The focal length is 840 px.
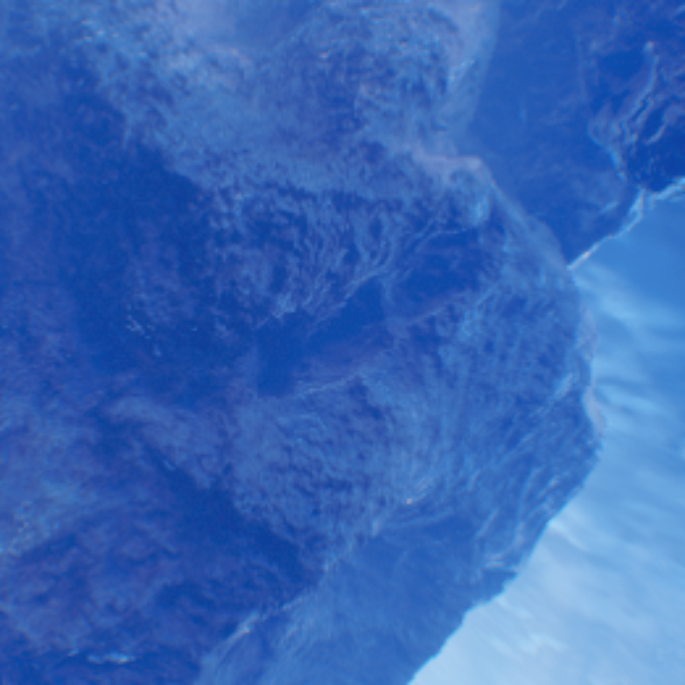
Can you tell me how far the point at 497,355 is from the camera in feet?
31.2

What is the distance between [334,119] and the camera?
8260 mm

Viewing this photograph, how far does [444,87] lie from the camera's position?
8.55 m

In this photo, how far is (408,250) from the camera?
28.3 ft

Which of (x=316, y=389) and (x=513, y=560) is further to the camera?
(x=513, y=560)

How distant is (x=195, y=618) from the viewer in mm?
7672

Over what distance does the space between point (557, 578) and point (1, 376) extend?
2207 cm

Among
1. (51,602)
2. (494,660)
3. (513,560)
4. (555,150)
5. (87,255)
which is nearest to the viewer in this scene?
(51,602)

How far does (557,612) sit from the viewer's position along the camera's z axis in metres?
28.4

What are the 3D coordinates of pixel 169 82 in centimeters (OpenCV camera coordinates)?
(-164, -243, 781)

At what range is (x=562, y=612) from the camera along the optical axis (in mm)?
27994

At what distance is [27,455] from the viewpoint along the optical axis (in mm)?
7385

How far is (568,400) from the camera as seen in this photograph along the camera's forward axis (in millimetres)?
10274

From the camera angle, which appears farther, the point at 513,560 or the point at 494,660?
the point at 494,660

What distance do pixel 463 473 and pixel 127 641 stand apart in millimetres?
4256

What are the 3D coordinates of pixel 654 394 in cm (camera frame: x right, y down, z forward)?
(575, 98, 1595)

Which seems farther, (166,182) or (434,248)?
(434,248)

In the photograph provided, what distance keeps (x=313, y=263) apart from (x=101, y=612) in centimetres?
372

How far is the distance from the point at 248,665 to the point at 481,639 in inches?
1268

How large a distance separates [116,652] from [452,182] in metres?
5.45

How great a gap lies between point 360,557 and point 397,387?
312 centimetres

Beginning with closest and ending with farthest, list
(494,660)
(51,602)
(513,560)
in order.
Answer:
(51,602) → (513,560) → (494,660)

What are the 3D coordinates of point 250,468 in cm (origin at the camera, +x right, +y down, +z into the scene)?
(-86, 115, 763)
